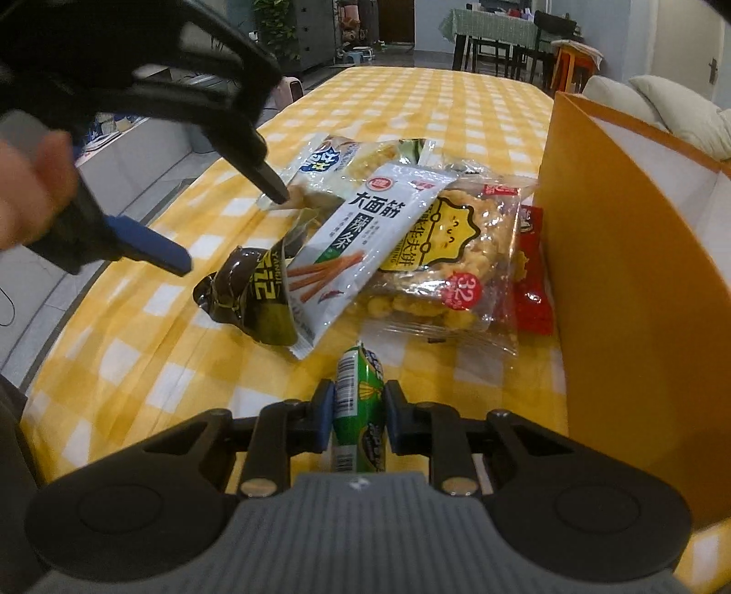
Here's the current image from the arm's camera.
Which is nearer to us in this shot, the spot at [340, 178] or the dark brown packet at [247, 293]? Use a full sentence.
The spot at [340, 178] and the dark brown packet at [247, 293] differ in depth, and the closer of them is the dark brown packet at [247, 293].

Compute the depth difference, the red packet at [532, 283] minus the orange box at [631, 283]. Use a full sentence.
The extra depth of the red packet at [532, 283] over the orange box at [631, 283] is 2.8 in.

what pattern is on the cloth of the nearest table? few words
Yellow and white checks

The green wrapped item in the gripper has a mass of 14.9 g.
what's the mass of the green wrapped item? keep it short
14.9 g

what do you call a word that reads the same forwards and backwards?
It's called a palindrome.

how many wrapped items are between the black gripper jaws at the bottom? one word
One

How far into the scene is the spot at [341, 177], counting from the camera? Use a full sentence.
In this image, the depth of the spot at [341, 177] is roughly 9.1 in.

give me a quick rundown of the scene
A black gripper at the bottom has a shiny green wrapped item between its jaws, over a table with a cloth on it. Several packaged snacks are piled just ahead, with a big orange-brown box on the right. A hand and a blurry dark tool come in from the left, and there's another table with seats in the background.

